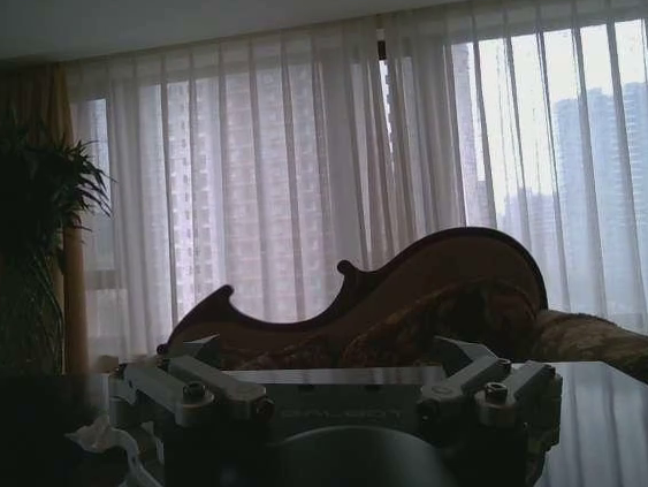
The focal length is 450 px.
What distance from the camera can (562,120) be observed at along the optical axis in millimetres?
2457

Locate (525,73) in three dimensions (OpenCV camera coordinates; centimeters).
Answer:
(110.8, -94.0, 250.1)

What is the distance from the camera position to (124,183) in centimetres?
276.1

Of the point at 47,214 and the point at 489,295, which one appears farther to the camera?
the point at 47,214

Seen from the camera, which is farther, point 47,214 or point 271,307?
point 271,307

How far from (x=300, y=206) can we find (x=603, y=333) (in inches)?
66.33

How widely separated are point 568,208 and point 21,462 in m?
2.591

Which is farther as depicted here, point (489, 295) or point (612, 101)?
point (612, 101)

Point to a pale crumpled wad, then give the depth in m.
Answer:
(100, 435), 0.435 m

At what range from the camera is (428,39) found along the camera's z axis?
2.580 meters

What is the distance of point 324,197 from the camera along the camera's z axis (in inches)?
102.50

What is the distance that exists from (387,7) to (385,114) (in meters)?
0.554

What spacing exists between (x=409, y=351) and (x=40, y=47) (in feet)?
8.367

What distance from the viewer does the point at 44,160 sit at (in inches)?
76.57

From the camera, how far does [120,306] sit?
274.7 centimetres

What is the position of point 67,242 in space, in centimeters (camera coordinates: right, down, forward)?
(-156.8, -0.7, 267.9)

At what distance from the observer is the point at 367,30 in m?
2.604

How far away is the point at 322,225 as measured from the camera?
2600 millimetres
